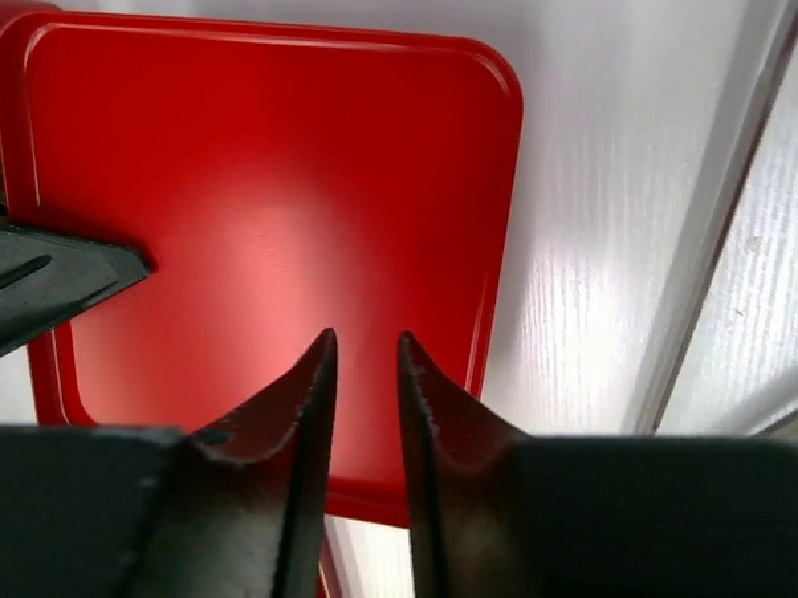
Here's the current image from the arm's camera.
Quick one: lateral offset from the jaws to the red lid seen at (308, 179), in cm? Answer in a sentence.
I need to move sideways to line up with the red lid seen at (308, 179), and the move is 2.2 centimetres left.
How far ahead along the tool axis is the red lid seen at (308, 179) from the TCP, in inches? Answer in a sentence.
The along-axis distance from the fingertips to the red lid seen at (308, 179) works out to 2.6 inches.
